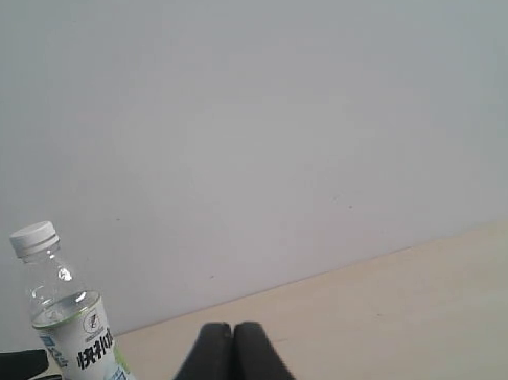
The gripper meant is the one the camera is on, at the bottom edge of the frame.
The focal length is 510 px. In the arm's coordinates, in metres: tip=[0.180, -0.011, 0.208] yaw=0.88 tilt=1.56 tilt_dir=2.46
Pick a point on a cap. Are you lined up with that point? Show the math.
Cap: pixel (33, 239)
Spot straight below the gripper: below the picture
Offset right in the picture ≈ -0.188 m
Offset up in the picture ≈ 0.309 m
Picture right, in the arm's axes = (cos(yaw), sin(yaw)) = (cos(0.88), sin(0.88)) = (0.637, 0.771)
Picture up, in the arm's axes = (-sin(yaw), cos(yaw)) = (-0.771, 0.637)
Move = offset right × picture right + offset up × picture up = -0.188 × (0.637, 0.771) + 0.309 × (-0.771, 0.637) = (-0.358, 0.052) m
New position = tip + move = (0.180, -0.011) + (-0.358, 0.052) = (-0.178, 0.041) m
Length of the move = √((-0.358)² + 0.052²) = 0.362 m
Lined up (within 0.02 m)? 0.362 ≥ 0.02, so no
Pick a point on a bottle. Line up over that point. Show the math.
Bottle: pixel (83, 353)
Spot straight below the gripper: below the picture
Offset right in the picture ≈ -0.191 m
Offset up in the picture ≈ 0.295 m
Picture right, in the arm's axes = (cos(yaw), sin(yaw)) = (cos(0.88), sin(0.88)) = (0.637, 0.771)
Picture up, in the arm's axes = (-sin(yaw), cos(yaw)) = (-0.771, 0.637)
Move = offset right × picture right + offset up × picture up = -0.191 × (0.637, 0.771) + 0.295 × (-0.771, 0.637) = (-0.349, 0.041) m
New position = tip + move = (0.180, -0.011) + (-0.349, 0.041) = (-0.169, 0.030) m
Length of the move = √((-0.349)² + 0.041²) = 0.351 m
Already lined up (within 0.02 m)? 0.351 ≥ 0.02, so no
